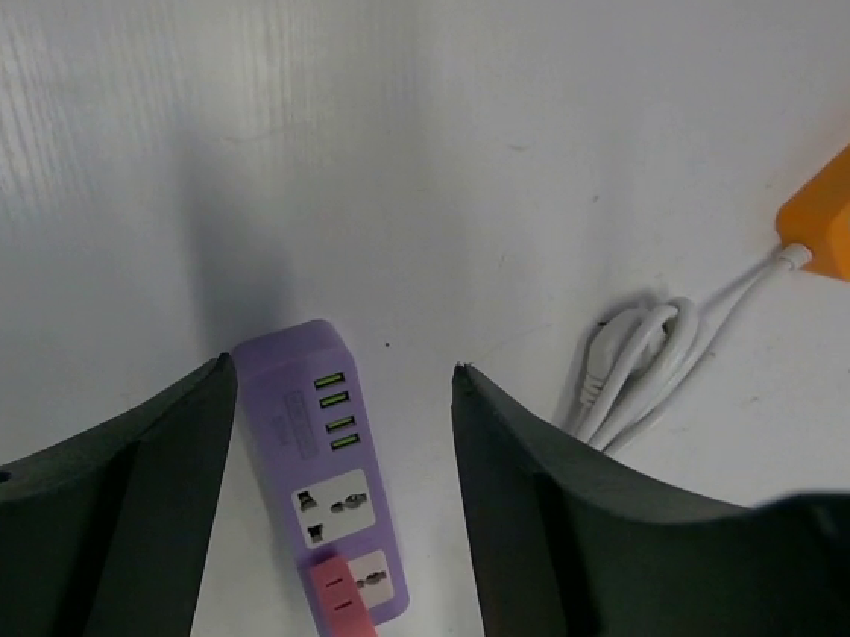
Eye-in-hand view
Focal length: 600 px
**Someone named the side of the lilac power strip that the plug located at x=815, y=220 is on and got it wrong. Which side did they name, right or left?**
left

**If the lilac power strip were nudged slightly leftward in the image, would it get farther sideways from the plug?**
yes

